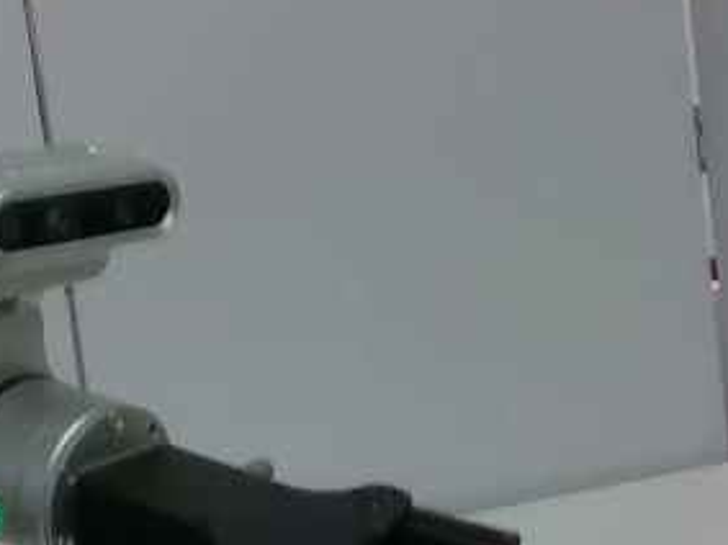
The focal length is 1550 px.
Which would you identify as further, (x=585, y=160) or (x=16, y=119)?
(x=585, y=160)

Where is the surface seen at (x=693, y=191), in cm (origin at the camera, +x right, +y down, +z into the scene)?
(20.7, -5.1, 98.7)

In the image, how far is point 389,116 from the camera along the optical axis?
2.998 ft

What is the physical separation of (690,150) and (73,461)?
58.8 centimetres

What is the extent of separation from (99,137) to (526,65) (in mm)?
263

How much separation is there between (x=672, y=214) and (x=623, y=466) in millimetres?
161

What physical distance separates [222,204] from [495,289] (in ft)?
0.58

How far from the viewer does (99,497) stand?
0.49 m

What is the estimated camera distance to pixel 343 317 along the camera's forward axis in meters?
0.91

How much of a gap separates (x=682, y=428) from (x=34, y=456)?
1.921ft

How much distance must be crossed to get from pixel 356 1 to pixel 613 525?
335mm

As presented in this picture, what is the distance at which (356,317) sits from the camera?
916 millimetres

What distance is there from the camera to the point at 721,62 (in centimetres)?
95.7

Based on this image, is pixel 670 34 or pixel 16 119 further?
pixel 670 34

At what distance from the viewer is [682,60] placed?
3.207 feet

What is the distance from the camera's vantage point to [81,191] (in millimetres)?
507

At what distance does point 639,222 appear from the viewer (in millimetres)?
975

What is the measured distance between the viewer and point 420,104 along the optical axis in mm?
920

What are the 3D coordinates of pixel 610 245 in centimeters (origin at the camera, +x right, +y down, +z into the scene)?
(15.3, -1.7, 97.0)

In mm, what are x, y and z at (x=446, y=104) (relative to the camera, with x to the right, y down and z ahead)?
(49, -100, 925)
